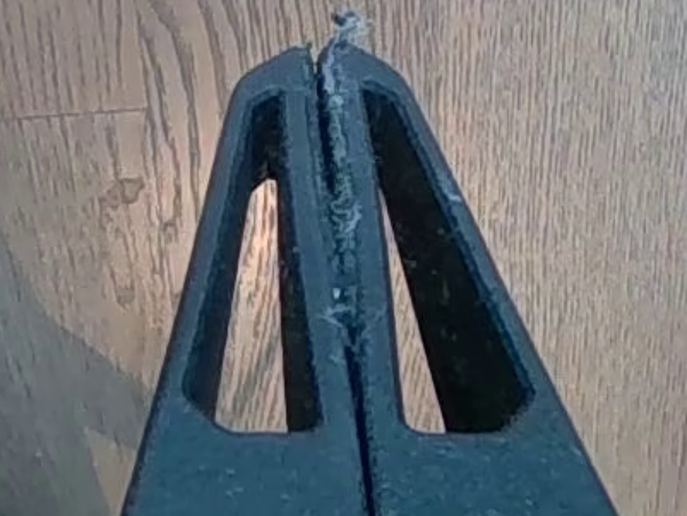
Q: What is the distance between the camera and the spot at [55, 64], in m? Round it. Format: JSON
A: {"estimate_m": 0.46}
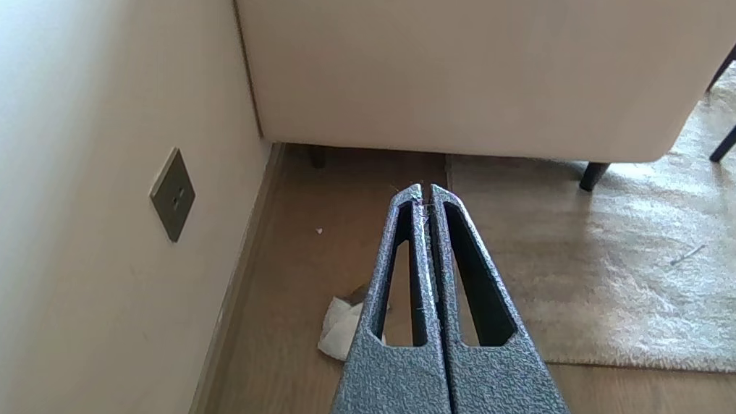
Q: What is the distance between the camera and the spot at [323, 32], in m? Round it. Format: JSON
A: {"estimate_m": 0.81}
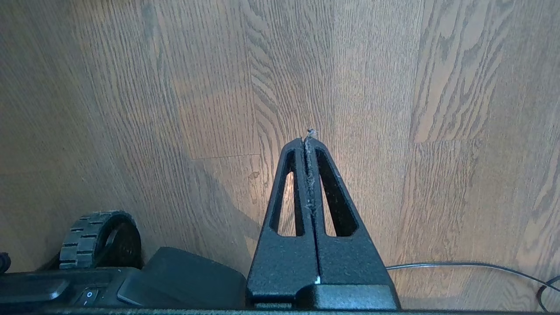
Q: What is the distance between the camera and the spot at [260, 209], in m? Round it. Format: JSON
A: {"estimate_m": 0.53}
